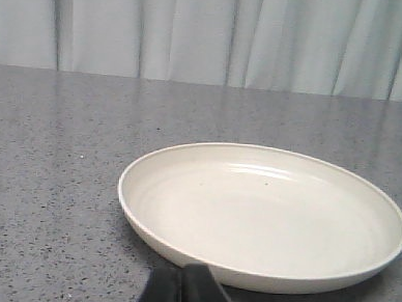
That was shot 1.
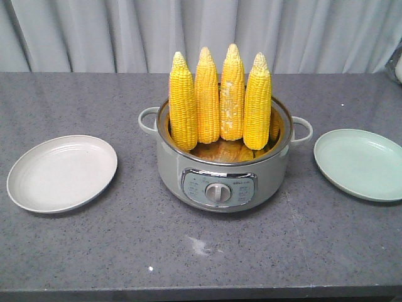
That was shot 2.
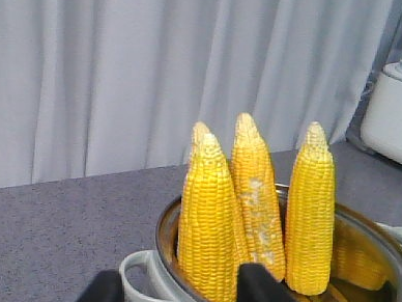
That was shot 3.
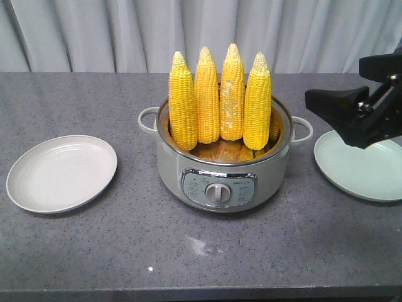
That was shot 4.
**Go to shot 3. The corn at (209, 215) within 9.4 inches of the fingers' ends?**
nope

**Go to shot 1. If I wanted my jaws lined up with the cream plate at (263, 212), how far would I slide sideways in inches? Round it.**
3 inches right

